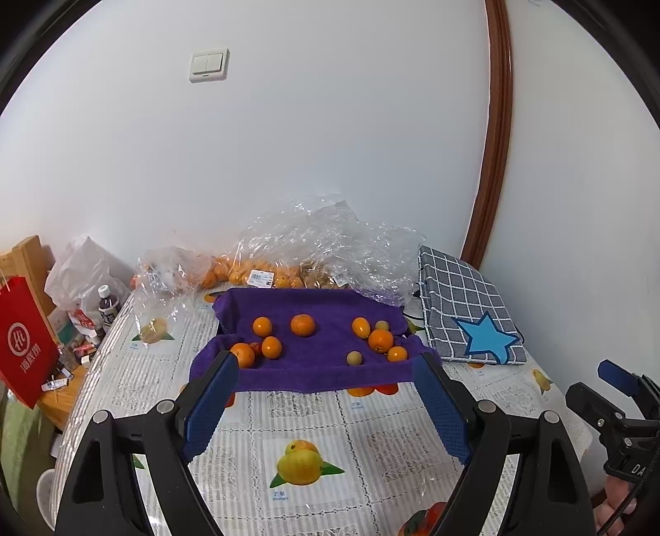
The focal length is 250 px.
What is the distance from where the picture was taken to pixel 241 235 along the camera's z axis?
0.562 m

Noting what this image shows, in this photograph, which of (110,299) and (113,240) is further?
(113,240)

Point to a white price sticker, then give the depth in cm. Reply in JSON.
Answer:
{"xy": [260, 278], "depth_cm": 54.9}

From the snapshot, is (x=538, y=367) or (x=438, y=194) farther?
(x=438, y=194)

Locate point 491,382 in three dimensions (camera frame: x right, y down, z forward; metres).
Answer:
(0.305, 0.177, 0.374)

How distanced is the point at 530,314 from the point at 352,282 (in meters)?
0.516

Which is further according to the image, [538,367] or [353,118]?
[353,118]

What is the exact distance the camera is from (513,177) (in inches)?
21.67

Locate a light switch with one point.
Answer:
(209, 64)

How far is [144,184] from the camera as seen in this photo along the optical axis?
47.9 centimetres

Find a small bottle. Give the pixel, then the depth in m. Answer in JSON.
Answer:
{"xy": [108, 305], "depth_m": 0.418}

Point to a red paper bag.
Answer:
(23, 334)

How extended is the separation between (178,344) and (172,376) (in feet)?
0.239

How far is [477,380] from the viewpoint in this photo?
1.235 ft

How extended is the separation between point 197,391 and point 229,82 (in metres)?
0.629

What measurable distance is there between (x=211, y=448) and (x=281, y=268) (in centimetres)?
41.0

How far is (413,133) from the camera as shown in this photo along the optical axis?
0.554m

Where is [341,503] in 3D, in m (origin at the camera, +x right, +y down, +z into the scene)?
(0.017, 0.241, 0.206)

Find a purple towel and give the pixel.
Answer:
[305,363]

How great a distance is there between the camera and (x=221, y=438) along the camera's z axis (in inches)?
10.20

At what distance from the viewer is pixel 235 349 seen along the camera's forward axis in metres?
0.350

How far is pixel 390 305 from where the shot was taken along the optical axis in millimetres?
502
